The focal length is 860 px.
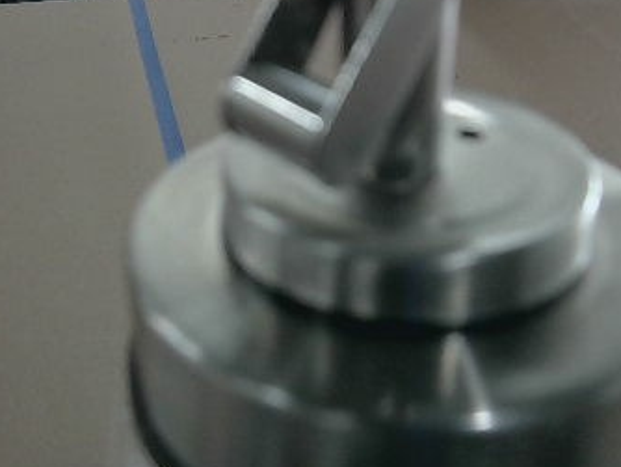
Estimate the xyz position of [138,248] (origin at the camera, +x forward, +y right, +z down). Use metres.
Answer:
(0.174, -0.035, 0.003)

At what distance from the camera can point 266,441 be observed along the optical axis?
0.15 meters

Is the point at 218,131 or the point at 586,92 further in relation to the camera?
the point at 586,92

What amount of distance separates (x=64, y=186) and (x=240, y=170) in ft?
0.84

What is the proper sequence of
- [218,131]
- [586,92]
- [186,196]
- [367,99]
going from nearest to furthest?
[367,99] → [186,196] → [218,131] → [586,92]

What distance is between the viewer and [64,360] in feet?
1.01

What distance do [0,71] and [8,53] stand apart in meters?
0.03

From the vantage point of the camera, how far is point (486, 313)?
15.1 centimetres

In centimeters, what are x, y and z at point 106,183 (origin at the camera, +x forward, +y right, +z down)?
(40.0, -9.6, -2.4)

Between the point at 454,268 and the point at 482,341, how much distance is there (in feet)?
0.05

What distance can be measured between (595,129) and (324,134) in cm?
35.4

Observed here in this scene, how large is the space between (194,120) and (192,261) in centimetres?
29.0

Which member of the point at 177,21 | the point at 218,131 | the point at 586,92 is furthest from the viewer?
the point at 177,21

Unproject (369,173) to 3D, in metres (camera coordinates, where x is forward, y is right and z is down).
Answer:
(0.156, 0.011, -0.011)

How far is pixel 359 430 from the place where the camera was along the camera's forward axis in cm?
14.2

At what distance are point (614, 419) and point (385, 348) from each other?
41 mm

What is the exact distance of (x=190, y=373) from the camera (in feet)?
0.51

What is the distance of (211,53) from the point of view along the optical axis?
0.52 meters

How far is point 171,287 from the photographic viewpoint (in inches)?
6.46

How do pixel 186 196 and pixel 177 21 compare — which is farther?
pixel 177 21

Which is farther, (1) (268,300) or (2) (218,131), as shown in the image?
(2) (218,131)

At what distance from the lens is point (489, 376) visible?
0.15 m

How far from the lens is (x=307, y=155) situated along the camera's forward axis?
147 mm
